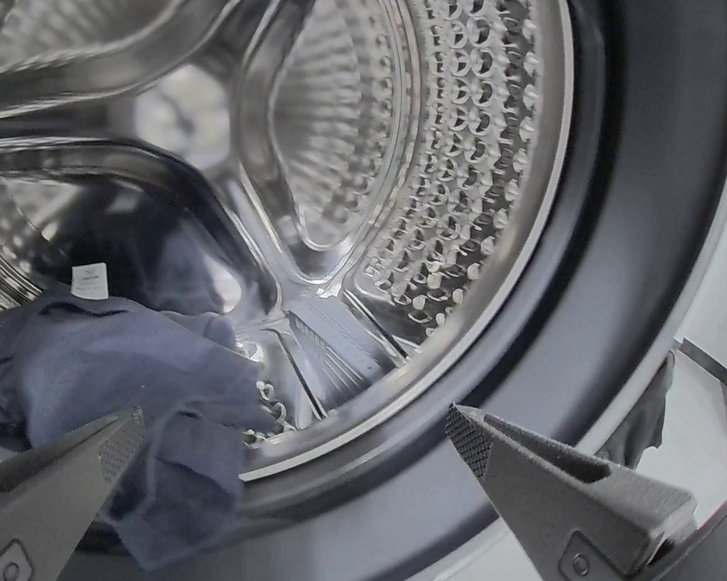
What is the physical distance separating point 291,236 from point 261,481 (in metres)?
0.251

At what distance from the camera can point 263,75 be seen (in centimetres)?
22.9

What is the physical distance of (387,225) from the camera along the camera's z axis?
0.368 metres

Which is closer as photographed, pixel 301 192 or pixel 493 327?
pixel 493 327

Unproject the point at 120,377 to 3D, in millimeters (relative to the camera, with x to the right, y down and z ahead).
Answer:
(-119, 48, 132)

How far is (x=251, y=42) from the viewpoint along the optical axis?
20.9 centimetres

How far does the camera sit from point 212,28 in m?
0.187

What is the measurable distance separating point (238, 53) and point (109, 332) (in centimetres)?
23.7

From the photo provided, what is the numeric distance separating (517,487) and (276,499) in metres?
0.118

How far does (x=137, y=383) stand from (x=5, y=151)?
0.241 metres

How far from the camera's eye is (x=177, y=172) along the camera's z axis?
238 mm

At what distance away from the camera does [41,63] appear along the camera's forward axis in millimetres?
130

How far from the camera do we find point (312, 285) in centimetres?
38.7

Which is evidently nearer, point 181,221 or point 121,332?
point 121,332

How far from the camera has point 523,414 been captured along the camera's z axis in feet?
0.486

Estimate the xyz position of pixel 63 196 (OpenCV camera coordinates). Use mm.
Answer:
(-258, -77, 195)

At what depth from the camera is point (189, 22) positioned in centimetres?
17.6

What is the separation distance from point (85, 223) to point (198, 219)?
110 millimetres

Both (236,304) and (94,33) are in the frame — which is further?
(236,304)

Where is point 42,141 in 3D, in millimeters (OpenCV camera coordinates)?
(-257, -117, 160)

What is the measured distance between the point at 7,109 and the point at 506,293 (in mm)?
381
